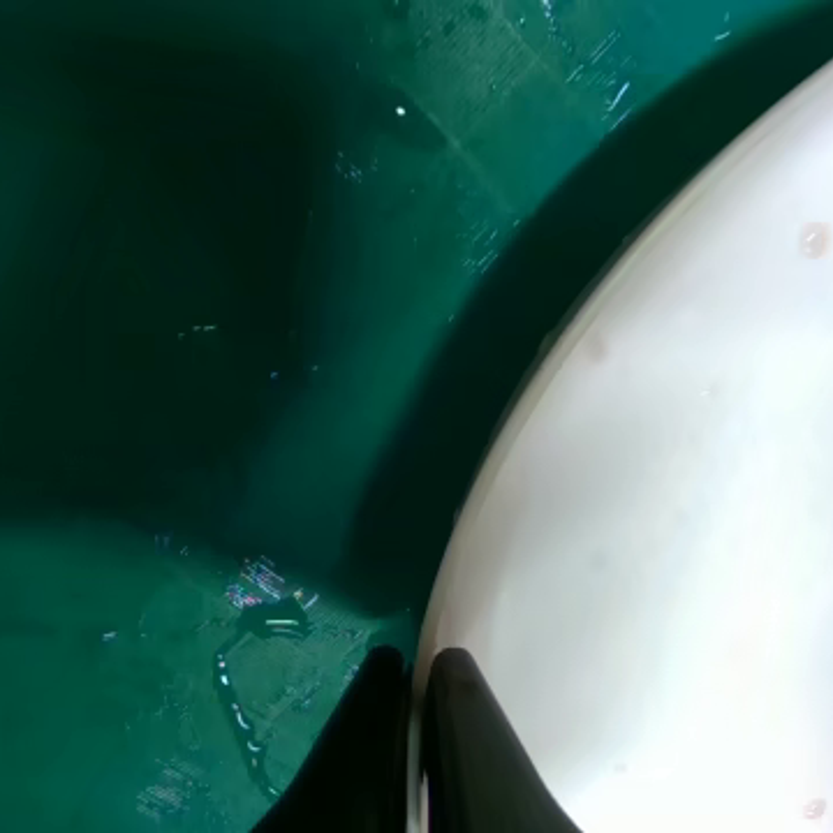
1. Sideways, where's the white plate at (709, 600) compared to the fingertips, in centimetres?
4 centimetres right or so.
